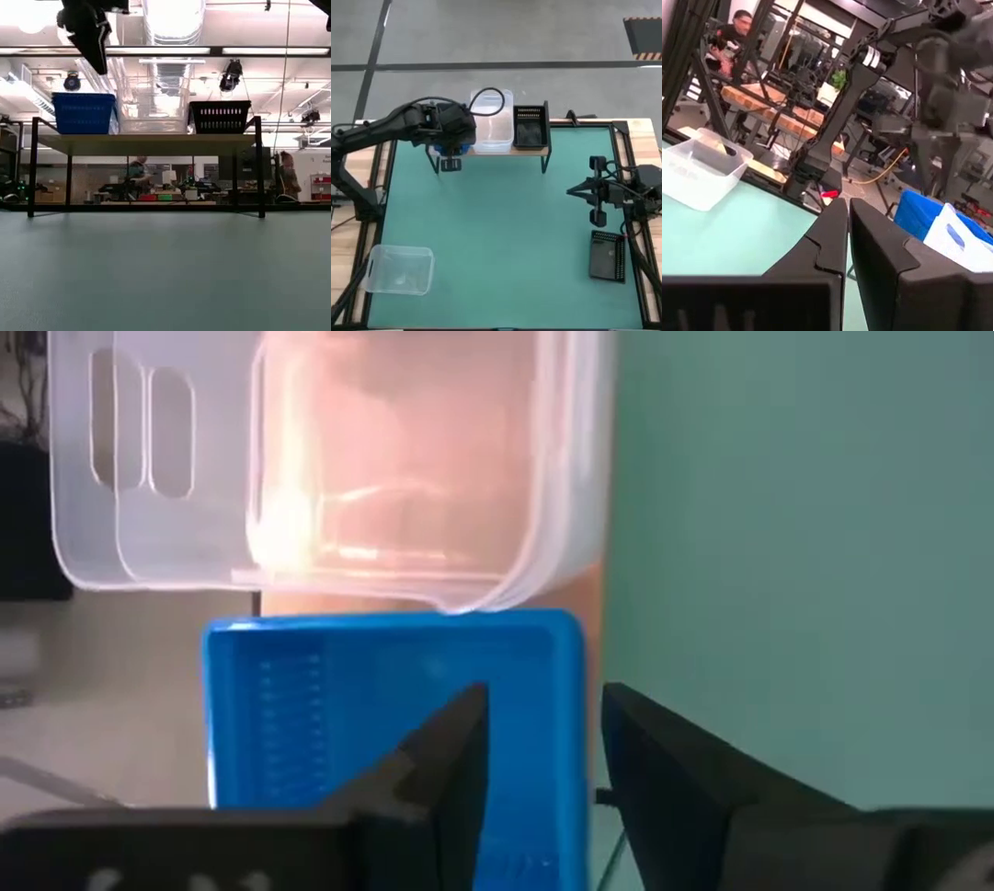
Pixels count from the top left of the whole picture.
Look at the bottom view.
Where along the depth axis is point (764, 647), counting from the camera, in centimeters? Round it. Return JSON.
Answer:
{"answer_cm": 33}
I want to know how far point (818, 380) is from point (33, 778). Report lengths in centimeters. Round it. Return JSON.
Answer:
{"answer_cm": 277}
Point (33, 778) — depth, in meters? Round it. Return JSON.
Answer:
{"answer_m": 1.98}
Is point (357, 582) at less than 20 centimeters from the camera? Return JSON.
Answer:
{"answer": false}
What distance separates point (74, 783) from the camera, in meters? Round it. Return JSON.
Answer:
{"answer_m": 1.90}
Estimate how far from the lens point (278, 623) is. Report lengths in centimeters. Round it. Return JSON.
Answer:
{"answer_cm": 23}
